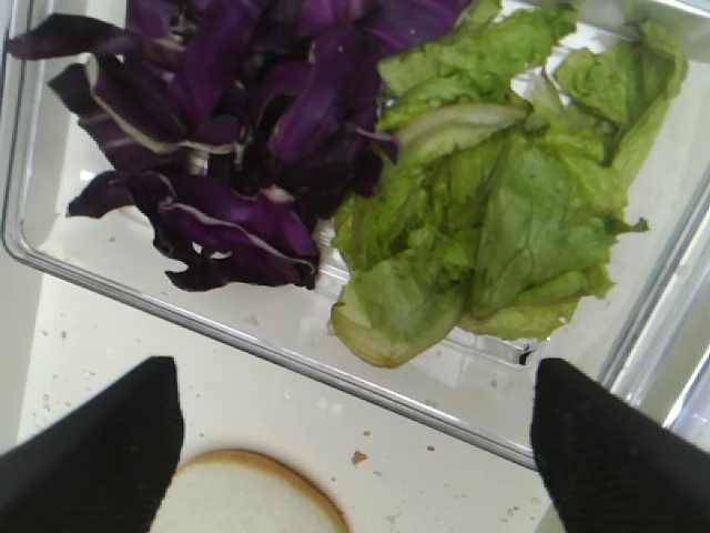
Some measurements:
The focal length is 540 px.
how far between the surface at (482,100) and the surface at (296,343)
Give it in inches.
About 4.7 inches.
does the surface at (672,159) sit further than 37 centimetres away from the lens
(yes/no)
no
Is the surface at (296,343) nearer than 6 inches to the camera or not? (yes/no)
no
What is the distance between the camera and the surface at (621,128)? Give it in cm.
Somewhere near 17.2 centimetres.
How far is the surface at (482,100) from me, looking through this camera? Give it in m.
Estimated at 0.169 metres.
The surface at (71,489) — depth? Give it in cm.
Roughly 7.8 centimetres.
